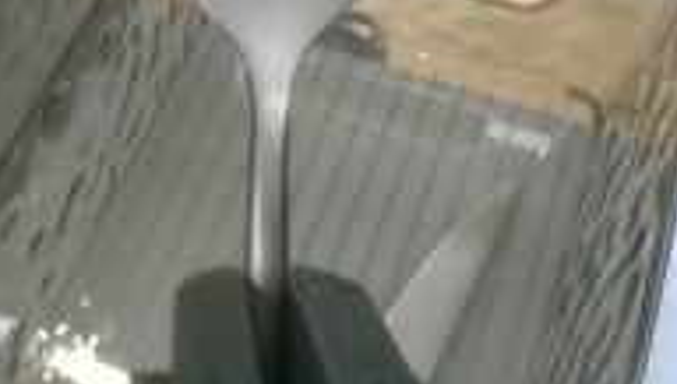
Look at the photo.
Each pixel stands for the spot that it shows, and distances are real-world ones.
I'd like to know the distance between pixel <544, 128> and pixel <167, 15>.
Answer:
13.8 centimetres.
Can you tell how far pixel <167, 15> is from the camera?
Answer:
25.5 centimetres.
From this vantage point, how far off is pixel <544, 128>?
Answer:
29.1 centimetres.
is pixel <625, 343> further away than 10 centimetres from cam
Answer:
Yes.
For this image, determine the depth of pixel <40, 58>.
Answer:
24.6 centimetres.
For this image, determine the depth of pixel <100, 170>.
Answer:
23.7 centimetres.
Is pixel <153, 206> at less than 30 centimetres from the camera?
Answer:
Yes.
